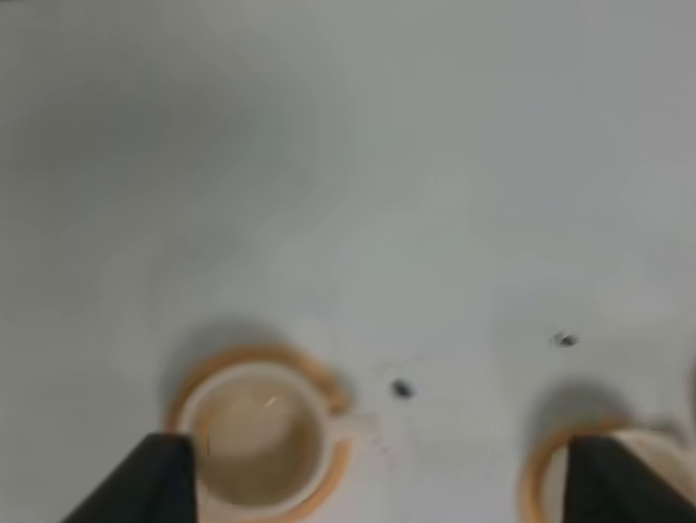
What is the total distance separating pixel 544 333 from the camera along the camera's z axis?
14.67 inches

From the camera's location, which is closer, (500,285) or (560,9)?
(500,285)

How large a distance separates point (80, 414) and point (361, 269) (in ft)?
0.380

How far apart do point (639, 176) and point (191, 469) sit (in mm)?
326

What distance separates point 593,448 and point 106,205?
26.9 cm

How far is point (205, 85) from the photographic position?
0.374 m

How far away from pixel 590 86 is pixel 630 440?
0.153 m

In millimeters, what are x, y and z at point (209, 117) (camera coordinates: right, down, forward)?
(-55, -57, 370)

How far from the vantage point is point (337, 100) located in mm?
382

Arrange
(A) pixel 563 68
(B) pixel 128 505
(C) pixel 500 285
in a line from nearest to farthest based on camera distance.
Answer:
(B) pixel 128 505 < (C) pixel 500 285 < (A) pixel 563 68

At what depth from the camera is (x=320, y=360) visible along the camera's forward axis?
13.85 inches

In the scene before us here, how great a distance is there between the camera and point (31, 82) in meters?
0.361

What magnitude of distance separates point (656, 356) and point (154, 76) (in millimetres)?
231

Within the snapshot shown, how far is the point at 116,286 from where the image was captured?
0.344 metres

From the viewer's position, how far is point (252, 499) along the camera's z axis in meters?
0.321

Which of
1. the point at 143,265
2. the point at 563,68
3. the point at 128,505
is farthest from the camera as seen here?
the point at 563,68

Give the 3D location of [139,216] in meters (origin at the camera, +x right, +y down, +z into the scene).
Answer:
(-0.079, -0.017, 0.353)

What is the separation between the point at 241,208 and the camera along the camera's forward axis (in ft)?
1.184

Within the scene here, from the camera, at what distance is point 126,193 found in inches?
13.95

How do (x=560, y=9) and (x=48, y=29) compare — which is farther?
(x=560, y=9)

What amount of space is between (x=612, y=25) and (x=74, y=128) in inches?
9.32

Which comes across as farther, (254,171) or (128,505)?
(254,171)

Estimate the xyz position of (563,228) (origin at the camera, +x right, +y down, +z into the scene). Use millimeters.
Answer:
(90, -14, 386)
